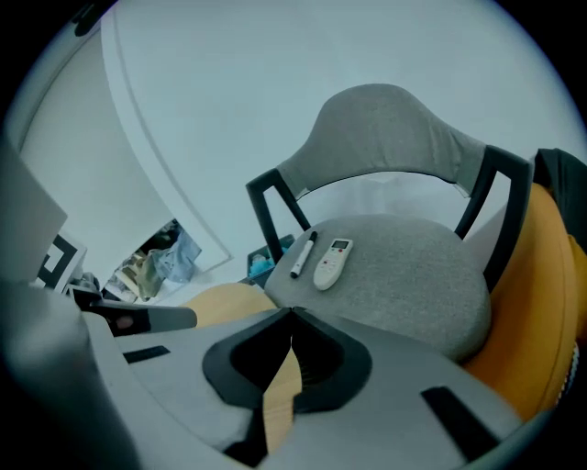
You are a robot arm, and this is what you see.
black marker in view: Yes
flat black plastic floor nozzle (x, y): Not visible
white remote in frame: Yes
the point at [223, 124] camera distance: 46.7 cm
